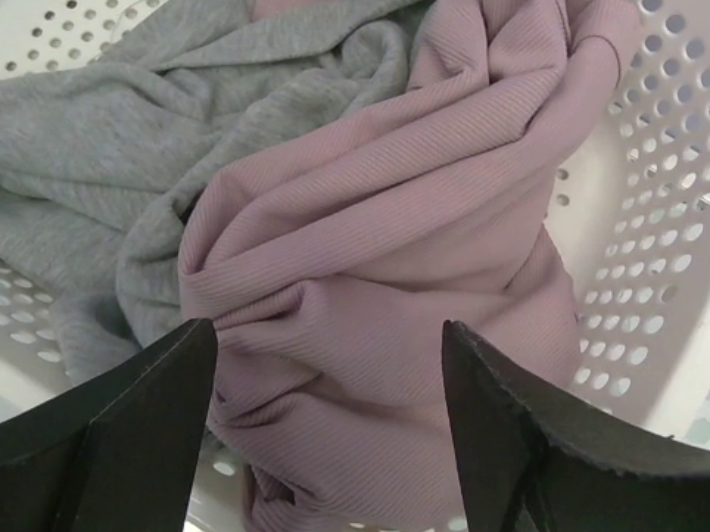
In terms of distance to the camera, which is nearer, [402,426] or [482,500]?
[482,500]

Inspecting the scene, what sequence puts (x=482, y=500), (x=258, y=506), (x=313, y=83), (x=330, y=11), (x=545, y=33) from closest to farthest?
1. (x=482, y=500)
2. (x=258, y=506)
3. (x=545, y=33)
4. (x=313, y=83)
5. (x=330, y=11)

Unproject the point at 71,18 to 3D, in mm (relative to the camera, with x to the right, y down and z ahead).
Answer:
(-142, -124, 280)

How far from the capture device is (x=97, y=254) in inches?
8.48

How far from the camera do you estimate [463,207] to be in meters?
0.178

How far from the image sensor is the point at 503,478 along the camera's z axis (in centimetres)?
9.3

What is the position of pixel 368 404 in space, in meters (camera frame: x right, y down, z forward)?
(0.004, 0.041, 0.175)

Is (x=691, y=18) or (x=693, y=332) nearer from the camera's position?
(x=693, y=332)

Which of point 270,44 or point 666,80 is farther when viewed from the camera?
point 270,44

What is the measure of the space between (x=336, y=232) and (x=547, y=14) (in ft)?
0.336

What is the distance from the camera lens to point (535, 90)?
17.7cm

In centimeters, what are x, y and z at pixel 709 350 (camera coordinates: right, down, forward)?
(10.1, 2.4, 16.3)

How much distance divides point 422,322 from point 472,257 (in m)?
0.031

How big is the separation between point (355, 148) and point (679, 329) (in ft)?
0.371

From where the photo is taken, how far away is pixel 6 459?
66 millimetres

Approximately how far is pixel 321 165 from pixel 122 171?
0.274 feet

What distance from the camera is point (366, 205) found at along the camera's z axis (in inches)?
6.90

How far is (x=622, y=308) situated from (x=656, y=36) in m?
0.100

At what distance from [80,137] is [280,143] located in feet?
0.293

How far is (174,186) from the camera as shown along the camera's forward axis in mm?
200

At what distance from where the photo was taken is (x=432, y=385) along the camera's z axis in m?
0.181

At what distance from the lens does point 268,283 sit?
0.555 ft

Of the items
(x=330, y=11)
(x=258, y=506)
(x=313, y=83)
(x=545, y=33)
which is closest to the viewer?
(x=258, y=506)
